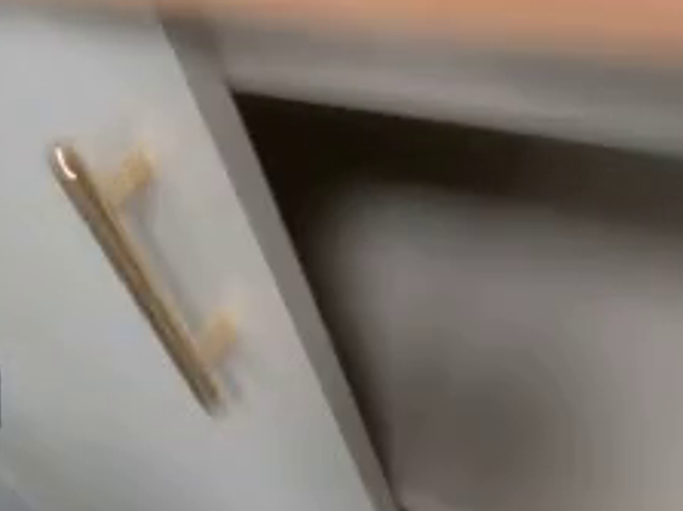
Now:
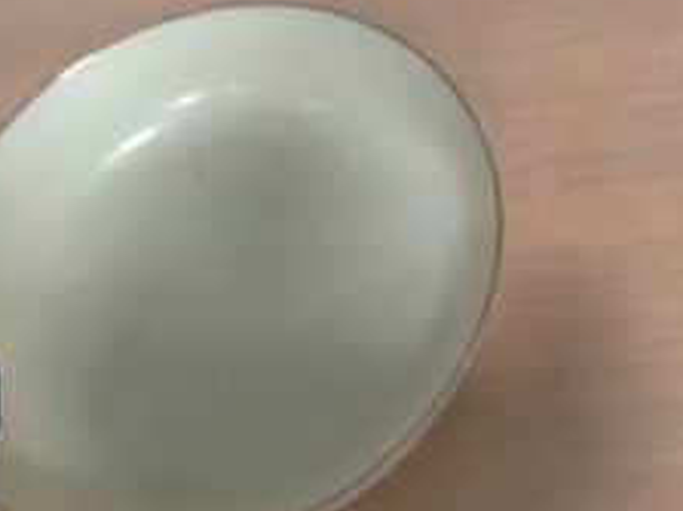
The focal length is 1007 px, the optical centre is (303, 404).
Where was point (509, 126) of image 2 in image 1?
out of view
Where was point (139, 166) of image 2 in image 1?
out of view
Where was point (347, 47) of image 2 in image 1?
out of view
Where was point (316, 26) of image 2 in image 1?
out of view
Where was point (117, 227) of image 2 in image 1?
out of view
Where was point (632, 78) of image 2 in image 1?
out of view
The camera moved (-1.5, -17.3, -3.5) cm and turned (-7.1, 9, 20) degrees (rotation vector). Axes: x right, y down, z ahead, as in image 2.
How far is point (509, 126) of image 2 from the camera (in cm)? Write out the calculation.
Same point in image 1: out of view, so can't triangulate
Estimated depth ≈ 28.6 cm
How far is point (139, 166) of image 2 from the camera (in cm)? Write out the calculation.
Same point in image 1: out of view, so can't triangulate
Estimated depth ≈ 31.5 cm
